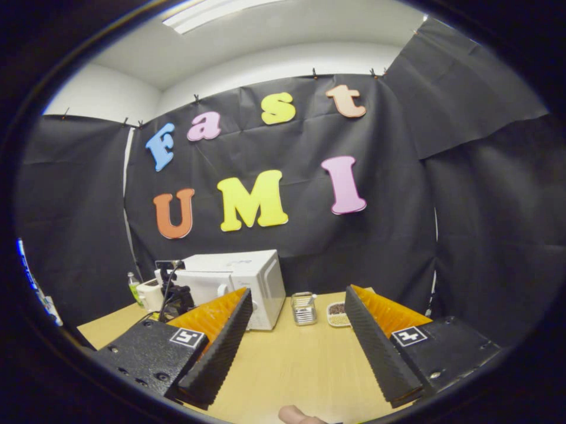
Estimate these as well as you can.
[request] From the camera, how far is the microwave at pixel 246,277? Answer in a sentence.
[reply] In camera coordinates, the microwave at pixel 246,277 has a depth of 46.4 centimeters.
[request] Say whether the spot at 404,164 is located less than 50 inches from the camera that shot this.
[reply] yes
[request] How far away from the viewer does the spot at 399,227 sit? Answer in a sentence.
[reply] Measured from the camera, the spot at 399,227 is 78.0 centimeters away.
